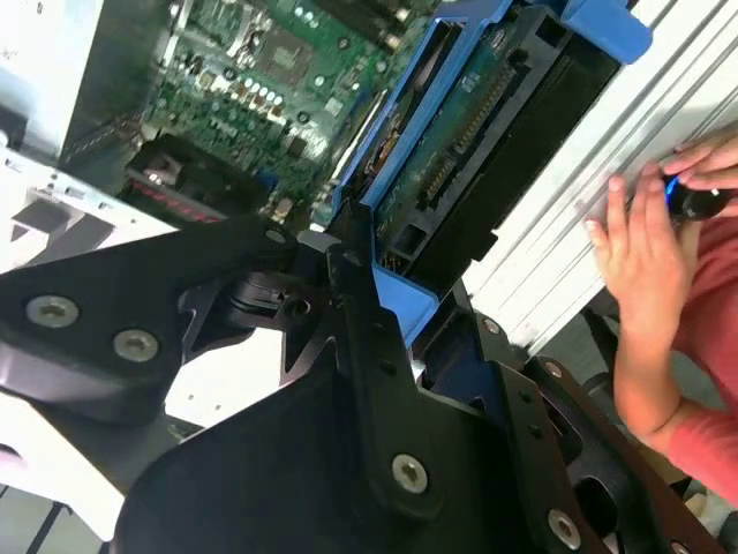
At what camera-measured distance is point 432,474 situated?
6.8 centimetres

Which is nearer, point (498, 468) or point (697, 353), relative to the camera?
point (498, 468)

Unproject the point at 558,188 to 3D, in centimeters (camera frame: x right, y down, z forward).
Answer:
(21.1, -9.3, 50.1)

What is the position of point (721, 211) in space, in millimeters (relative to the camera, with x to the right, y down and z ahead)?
(365, -64, 466)

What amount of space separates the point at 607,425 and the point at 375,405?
0.067 meters

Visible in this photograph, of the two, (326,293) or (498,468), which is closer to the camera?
(498,468)

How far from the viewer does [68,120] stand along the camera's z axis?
29.4cm

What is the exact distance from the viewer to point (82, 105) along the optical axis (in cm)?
30.0

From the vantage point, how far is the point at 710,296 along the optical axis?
26.64 inches

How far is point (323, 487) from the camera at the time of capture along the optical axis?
0.220 feet

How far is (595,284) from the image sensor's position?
568 mm

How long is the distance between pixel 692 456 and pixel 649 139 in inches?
17.16

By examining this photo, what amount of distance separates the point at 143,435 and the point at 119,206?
28.5 cm

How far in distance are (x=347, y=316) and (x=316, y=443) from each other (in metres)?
0.027

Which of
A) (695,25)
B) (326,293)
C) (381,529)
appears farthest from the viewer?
(695,25)

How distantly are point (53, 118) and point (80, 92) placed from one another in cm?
2.5

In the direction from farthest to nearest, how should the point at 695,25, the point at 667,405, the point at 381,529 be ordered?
the point at 667,405 → the point at 695,25 → the point at 381,529

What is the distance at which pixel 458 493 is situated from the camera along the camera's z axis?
0.074 meters

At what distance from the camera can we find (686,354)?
0.719 meters

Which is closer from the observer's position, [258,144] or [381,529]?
[381,529]

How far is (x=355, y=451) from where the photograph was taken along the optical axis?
0.069 m

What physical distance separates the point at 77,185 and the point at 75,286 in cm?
27.8

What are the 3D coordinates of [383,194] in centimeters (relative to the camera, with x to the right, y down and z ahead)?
(0.6, -2.8, 16.2)
